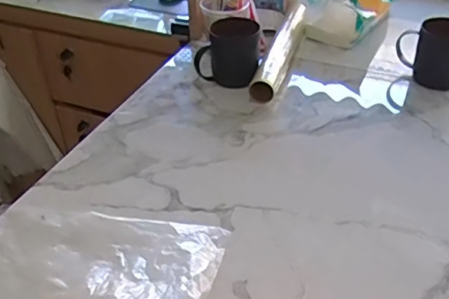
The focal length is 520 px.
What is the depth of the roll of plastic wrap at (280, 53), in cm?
94.2
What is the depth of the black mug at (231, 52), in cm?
88.4
